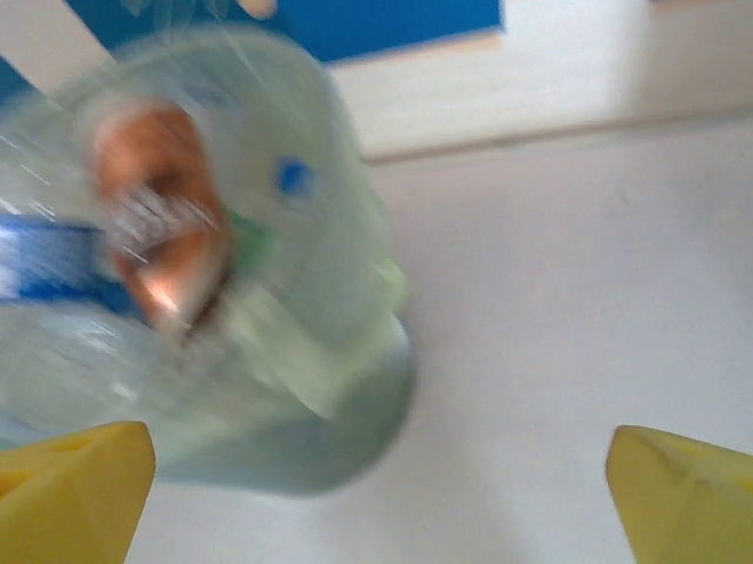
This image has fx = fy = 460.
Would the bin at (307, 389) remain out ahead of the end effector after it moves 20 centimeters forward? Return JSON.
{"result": false}
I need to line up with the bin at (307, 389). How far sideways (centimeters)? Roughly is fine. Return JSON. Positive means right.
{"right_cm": -3}
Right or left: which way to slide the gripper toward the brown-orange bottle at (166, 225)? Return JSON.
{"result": "left"}
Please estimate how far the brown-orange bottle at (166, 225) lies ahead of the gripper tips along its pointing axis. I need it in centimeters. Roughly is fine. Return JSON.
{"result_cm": 13}
